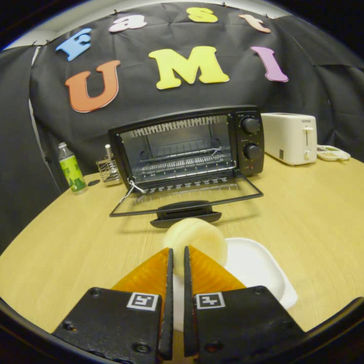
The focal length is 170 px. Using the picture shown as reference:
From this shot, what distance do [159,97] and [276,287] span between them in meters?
0.781

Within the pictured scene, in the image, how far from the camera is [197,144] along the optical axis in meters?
0.555

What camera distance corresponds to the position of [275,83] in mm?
588

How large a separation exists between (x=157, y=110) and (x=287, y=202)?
63.6 centimetres

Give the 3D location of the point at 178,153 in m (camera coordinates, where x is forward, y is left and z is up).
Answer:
(0.565, 0.013, 0.116)

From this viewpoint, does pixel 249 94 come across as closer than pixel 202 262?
No

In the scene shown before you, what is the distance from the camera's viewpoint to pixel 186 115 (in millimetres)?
300

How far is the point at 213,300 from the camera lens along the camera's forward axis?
5.8 centimetres

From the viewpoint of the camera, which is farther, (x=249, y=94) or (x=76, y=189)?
(x=249, y=94)

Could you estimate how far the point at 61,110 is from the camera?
0.608 meters

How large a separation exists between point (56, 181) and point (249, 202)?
97.4 cm

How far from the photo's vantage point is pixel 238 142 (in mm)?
321

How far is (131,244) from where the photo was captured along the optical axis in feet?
0.783

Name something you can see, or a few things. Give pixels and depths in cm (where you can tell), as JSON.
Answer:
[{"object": "wooden table", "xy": [331, 217]}, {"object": "white pop-up toaster", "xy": [289, 137], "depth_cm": 35.2}, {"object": "white plate", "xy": [255, 268], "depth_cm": 15.0}, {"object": "wire rack", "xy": [182, 161]}, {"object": "small wire holder", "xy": [108, 169]}, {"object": "small white tray", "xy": [333, 152]}]

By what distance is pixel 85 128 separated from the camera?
66.2 centimetres

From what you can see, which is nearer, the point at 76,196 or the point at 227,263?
the point at 227,263

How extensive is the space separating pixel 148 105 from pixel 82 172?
51.2 cm

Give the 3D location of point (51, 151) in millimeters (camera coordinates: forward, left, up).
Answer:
(691, 714, 204)
